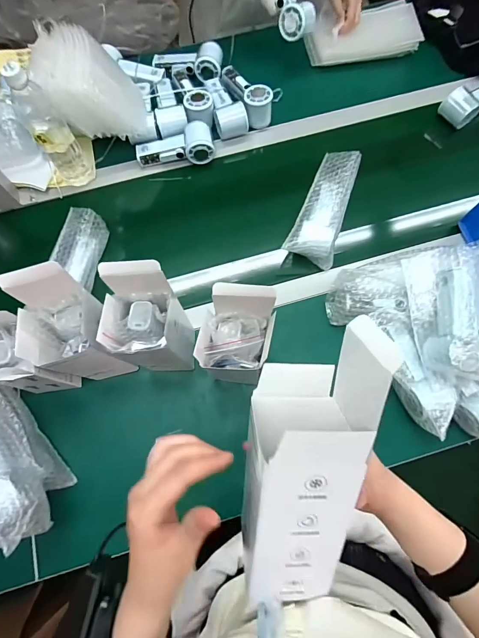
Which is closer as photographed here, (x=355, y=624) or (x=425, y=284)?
(x=355, y=624)

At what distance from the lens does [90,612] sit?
0.886 ft

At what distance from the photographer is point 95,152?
72.2 cm

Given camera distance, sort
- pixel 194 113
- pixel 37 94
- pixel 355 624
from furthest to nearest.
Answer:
pixel 194 113 > pixel 37 94 > pixel 355 624

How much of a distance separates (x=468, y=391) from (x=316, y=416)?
13.77 inches

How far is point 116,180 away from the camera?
71.0 cm

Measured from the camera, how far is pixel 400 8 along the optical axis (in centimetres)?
73.7

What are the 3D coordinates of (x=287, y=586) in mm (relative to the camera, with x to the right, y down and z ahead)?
(40, 220, 281)

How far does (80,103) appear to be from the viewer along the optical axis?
55.9 centimetres

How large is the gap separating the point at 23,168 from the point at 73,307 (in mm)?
441

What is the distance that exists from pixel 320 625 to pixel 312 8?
926mm

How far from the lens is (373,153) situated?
153.1cm

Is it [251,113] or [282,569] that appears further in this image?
[251,113]

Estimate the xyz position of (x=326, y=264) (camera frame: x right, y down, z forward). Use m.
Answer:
(0.156, -0.099, 0.612)

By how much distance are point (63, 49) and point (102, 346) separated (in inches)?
20.51

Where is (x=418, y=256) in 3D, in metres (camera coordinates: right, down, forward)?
(0.283, -0.099, 0.536)

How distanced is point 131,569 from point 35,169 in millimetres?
719

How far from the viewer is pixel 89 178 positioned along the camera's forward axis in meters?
0.69

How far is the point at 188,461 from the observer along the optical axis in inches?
10.01

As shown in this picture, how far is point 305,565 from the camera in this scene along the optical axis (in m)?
0.28

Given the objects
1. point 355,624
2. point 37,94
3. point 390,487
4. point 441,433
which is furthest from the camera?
point 37,94

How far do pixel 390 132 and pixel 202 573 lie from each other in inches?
65.68

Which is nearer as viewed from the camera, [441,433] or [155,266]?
[155,266]
